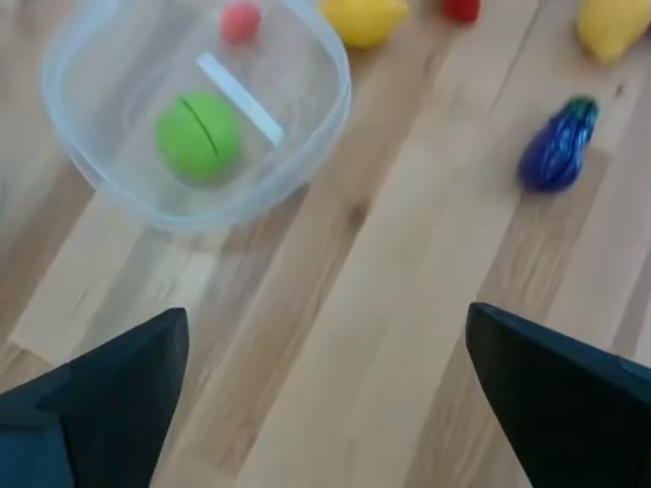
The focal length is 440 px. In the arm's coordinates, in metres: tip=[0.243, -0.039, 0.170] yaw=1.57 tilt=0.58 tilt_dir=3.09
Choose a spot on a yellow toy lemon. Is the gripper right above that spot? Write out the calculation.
Yellow toy lemon: at (613, 21)
Where the gripper would land: (293, 341)
Error right in the picture ≈ 0.214 m
Error up in the picture ≈ 0.208 m
Picture right, in the arm's axes = (cos(yaw), sin(yaw)) = (cos(1.57), sin(1.57)) = (0.001, 1.000)
Picture up, in the arm's axes = (-sin(yaw), cos(yaw)) = (-1.000, 0.001)
Move = error right × picture right + error up × picture up = 0.214 × (0.001, 1.000) + 0.208 × (-1.000, 0.001) = (-0.208, 0.214) m
Target = tip + move = (0.243, -0.039) + (-0.208, 0.214) = (0.035, 0.175) m
Length of the move = √((-0.208)² + 0.214²) = 0.298 m
Lined up (within 0.02 m)? 0.298 ≥ 0.02, so no
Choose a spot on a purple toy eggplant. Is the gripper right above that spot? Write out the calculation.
Purple toy eggplant: at (549, 164)
Where the gripper would land: (293, 341)
Error right in the picture ≈ 0.161 m
Error up in the picture ≈ 0.108 m
Picture right, in the arm's axes = (cos(yaw), sin(yaw)) = (cos(1.57), sin(1.57)) = (0.001, 1.000)
Picture up, in the arm's axes = (-sin(yaw), cos(yaw)) = (-1.000, 0.001)
Move = error right × picture right + error up × picture up = 0.161 × (0.001, 1.000) + 0.108 × (-1.000, 0.001) = (-0.108, 0.161) m
Target = tip + move = (0.243, -0.039) + (-0.108, 0.161) = (0.135, 0.122) m
Length of the move = √((-0.108)² + 0.161²) = 0.194 m
Lined up (within 0.02 m)? 0.194 ≥ 0.02, so no
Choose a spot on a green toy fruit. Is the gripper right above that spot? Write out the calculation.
Green toy fruit: at (194, 129)
Where the gripper would land: (293, 341)
Error right in the picture ≈ -0.061 m
Error up in the picture ≈ 0.123 m
Picture right, in the arm's axes = (cos(yaw), sin(yaw)) = (cos(1.57), sin(1.57)) = (0.001, 1.000)
Picture up, in the arm's axes = (-sin(yaw), cos(yaw)) = (-1.000, 0.001)
Move = error right × picture right + error up × picture up = -0.061 × (0.001, 1.000) + 0.123 × (-1.000, 0.001) = (-0.123, -0.061) m
Target = tip + move = (0.243, -0.039) + (-0.123, -0.061) = (0.120, -0.100) m
Length of the move = √((-0.123)² + (-0.061)²) = 0.137 m
Lined up (within 0.02 m)? 0.137 ≥ 0.02, so no
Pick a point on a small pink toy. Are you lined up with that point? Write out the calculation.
Small pink toy: at (236, 35)
Where the gripper would land: (293, 341)
Error right in the picture ≈ -0.040 m
Error up in the picture ≈ 0.209 m
Picture right, in the arm's axes = (cos(yaw), sin(yaw)) = (cos(1.57), sin(1.57)) = (0.001, 1.000)
Picture up, in the arm's axes = (-sin(yaw), cos(yaw)) = (-1.000, 0.001)
Move = error right × picture right + error up × picture up = -0.040 × (0.001, 1.000) + 0.209 × (-1.000, 0.001) = (-0.209, -0.040) m
Target = tip + move = (0.243, -0.039) + (-0.209, -0.040) = (0.034, -0.079) m
Length of the move = √((-0.209)² + (-0.040)²) = 0.213 m
Lined up (within 0.02 m)? 0.213 ≥ 0.02, so no
